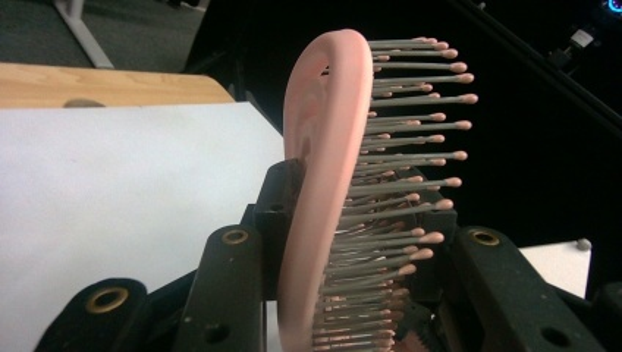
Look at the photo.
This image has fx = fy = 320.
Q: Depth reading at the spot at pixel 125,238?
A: 27.3 centimetres.
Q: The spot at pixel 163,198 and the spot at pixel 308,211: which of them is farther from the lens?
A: The spot at pixel 163,198.
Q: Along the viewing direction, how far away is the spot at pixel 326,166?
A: 6.1 centimetres.
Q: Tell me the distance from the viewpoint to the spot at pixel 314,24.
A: 116.0 centimetres.
